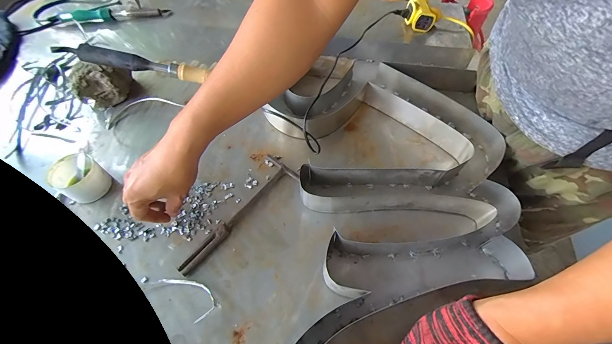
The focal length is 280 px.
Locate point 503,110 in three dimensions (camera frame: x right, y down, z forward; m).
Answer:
(0.314, -0.097, 0.448)

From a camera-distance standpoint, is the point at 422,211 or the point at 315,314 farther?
the point at 422,211

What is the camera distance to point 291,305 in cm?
37.5

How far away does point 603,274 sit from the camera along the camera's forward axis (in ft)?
0.771

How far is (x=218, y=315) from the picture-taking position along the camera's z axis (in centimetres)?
37.0

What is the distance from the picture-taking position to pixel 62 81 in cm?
64.9

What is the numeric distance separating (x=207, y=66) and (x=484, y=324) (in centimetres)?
66.7

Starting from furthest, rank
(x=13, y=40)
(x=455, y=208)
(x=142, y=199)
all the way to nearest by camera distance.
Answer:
(x=13, y=40), (x=455, y=208), (x=142, y=199)

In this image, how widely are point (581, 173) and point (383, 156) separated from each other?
0.888 ft

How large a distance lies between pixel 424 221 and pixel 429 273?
80 mm

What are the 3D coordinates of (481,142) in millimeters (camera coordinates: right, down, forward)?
(308, -51, 495)

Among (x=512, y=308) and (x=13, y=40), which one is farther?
(x=13, y=40)

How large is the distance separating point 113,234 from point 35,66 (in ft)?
1.725

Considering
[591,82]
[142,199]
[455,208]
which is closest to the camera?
[591,82]

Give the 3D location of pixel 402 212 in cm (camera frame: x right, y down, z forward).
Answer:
(15.2, 6.4, 44.3)

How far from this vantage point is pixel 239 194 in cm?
46.7

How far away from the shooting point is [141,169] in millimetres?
361

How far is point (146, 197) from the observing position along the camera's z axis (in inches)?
14.13

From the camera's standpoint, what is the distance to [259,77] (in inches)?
13.22

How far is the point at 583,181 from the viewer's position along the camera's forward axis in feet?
1.298

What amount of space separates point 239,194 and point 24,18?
0.840 meters

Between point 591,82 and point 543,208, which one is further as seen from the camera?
point 543,208

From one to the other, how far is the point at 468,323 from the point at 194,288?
1.080ft
